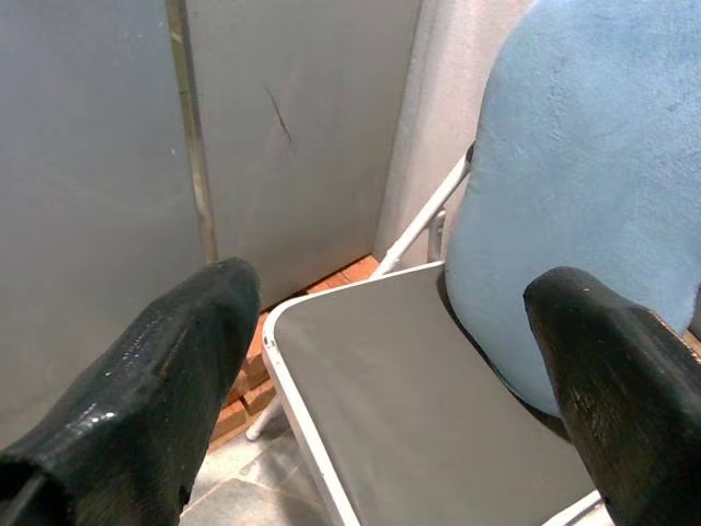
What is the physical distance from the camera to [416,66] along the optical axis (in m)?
0.774

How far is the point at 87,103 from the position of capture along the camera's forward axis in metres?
0.458

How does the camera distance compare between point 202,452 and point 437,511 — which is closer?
point 202,452

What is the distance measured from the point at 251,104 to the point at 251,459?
2.146ft

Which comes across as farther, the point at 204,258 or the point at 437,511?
the point at 204,258

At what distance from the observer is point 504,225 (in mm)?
502

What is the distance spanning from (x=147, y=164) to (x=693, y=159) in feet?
1.818

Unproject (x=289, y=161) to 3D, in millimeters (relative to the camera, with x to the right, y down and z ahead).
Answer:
(-97, -151, 702)

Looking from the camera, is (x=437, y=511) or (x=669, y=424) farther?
(x=437, y=511)

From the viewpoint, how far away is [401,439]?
0.471 m

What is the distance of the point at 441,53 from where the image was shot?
0.733 meters

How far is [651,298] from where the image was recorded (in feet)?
1.270

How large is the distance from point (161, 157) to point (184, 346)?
544mm

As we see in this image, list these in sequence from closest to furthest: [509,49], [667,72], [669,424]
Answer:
[669,424] < [667,72] < [509,49]

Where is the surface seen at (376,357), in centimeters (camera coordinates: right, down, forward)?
(3.2, 12.7, 55.9)

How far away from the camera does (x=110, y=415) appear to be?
0.056 metres

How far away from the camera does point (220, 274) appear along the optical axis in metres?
0.089

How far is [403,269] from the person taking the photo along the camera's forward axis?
71.6 centimetres

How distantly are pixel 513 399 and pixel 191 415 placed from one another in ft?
1.752

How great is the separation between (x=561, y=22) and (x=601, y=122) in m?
0.113

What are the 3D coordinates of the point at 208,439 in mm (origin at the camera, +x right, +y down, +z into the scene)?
(-26, 33, 79)

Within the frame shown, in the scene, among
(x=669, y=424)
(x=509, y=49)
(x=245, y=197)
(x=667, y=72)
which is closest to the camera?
(x=669, y=424)

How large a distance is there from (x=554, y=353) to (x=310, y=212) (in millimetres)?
735
